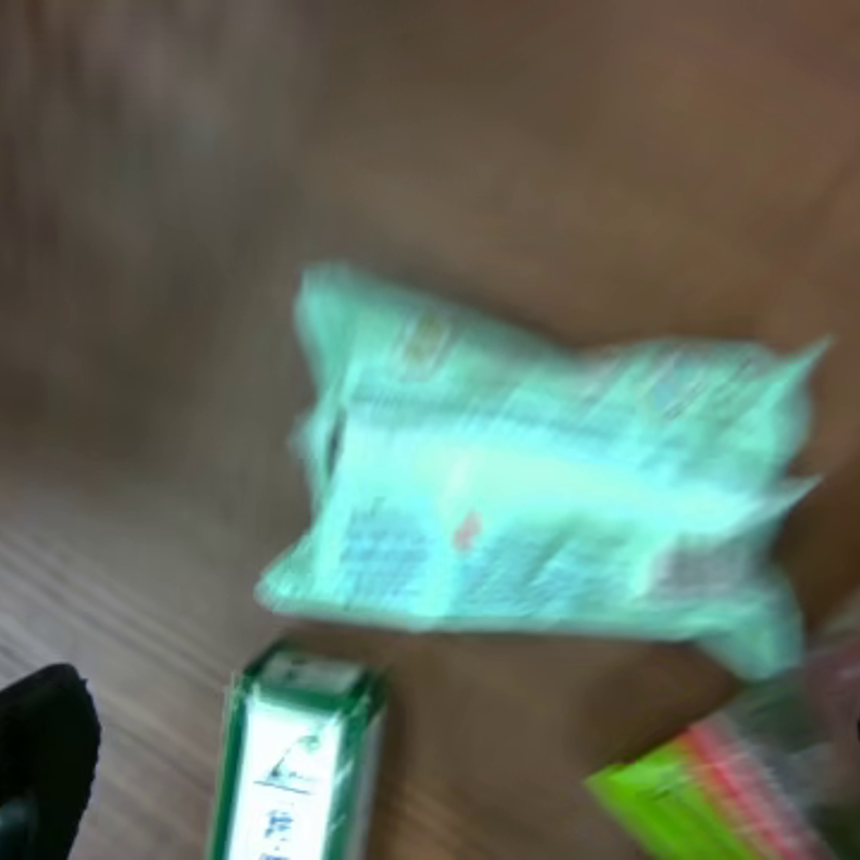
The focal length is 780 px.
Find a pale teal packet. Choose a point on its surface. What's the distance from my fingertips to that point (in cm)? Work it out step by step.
Where the fingertips would meet: pixel (477, 707), depth ≈ 9.5 cm
Pale teal packet: pixel (555, 490), depth ≈ 17.5 cm
Forward = object depth - fingertip depth = 17.5 - 9.5 = 8.0 cm
Right of the fingertips ≈ 1.7 cm
Down from the fingertips ≈ -2.1 cm
Distance = √(forward² + right² + down²) = √(8.0² + 1.7² + (-2.1)²) = 8.4 cm
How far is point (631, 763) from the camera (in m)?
0.205
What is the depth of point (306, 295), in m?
0.188
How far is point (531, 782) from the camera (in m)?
0.206
